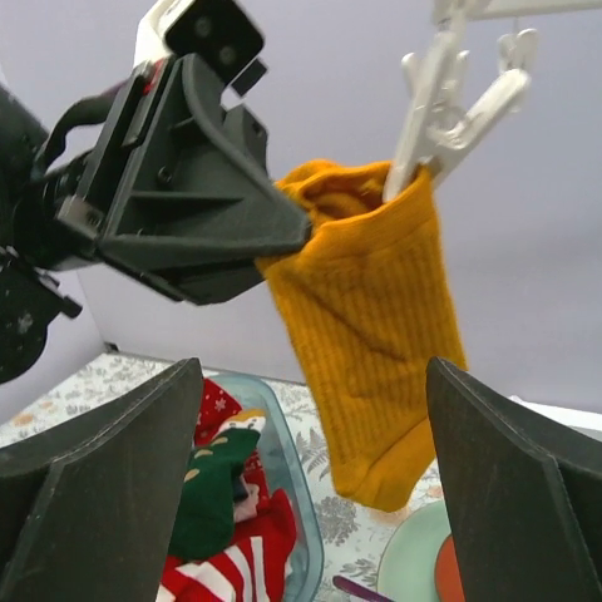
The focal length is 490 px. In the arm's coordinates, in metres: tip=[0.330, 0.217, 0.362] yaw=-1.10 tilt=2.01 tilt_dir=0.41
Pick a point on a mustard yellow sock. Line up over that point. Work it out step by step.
Mustard yellow sock: at (361, 297)
Where the gripper would land: (325, 455)
Error right in the image ≈ 0.018 m
Error up in the image ≈ 0.018 m
Image right, in the arm's axes = (cos(yaw), sin(yaw)) = (cos(-1.10), sin(-1.10)) = (0.454, -0.891)
Image up, in the arm's axes = (-sin(yaw), cos(yaw)) = (0.891, 0.454)
Move = error right × image right + error up × image up = 0.018 × (0.454, -0.891) + 0.018 × (0.891, 0.454) = (0.024, -0.008) m
Target = tip + move = (0.330, 0.217) + (0.024, -0.008) = (0.354, 0.209) m
Distance to move = √(0.024² + (-0.008)²) = 0.025 m
Lined up already (within 0.02 m)? 0.025 ≥ 0.02, so no
